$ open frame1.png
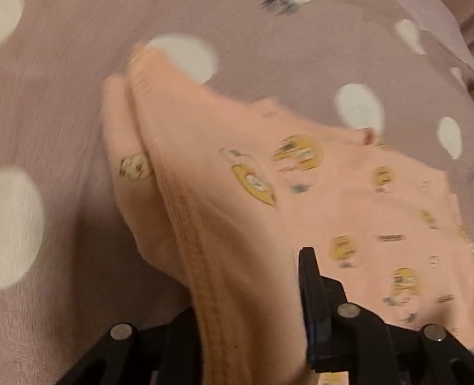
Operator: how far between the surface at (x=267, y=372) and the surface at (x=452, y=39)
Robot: Around 957 mm
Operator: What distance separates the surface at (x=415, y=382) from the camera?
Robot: Around 54 mm
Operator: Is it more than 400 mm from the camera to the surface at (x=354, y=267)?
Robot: No
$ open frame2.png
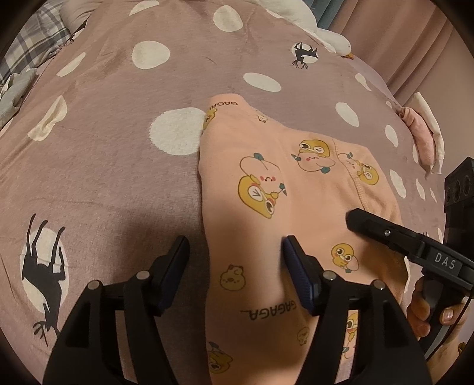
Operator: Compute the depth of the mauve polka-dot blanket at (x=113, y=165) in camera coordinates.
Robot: Around 125 mm
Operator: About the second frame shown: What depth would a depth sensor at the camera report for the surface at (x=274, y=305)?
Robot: Around 82 mm
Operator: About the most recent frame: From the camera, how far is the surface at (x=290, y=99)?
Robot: Around 258 mm
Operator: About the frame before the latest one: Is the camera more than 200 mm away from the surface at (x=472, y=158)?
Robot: Yes
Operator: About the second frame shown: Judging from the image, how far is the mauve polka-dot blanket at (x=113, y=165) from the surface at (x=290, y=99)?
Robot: Around 266 mm
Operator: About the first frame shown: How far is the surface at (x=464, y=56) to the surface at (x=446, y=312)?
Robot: Around 770 mm
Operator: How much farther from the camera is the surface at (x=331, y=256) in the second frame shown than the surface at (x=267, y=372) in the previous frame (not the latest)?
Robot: 46 mm
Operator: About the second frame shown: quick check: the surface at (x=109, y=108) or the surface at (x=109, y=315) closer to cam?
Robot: The surface at (x=109, y=315)
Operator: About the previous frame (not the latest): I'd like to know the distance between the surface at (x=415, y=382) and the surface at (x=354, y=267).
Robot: Around 135 mm
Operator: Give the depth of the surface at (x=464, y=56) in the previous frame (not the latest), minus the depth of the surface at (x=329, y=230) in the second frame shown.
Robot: 428 mm
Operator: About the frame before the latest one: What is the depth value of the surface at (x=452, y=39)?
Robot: Around 575 mm
